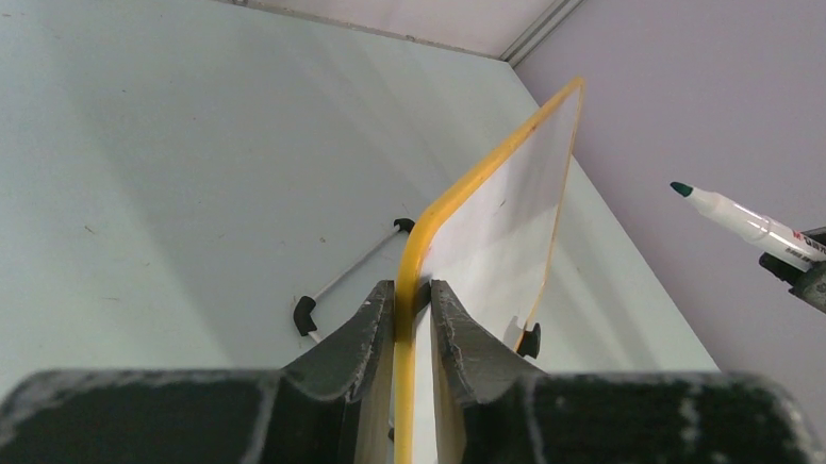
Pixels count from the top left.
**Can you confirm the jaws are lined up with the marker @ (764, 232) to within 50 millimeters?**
no

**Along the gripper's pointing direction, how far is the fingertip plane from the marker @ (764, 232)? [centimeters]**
1.2 centimeters

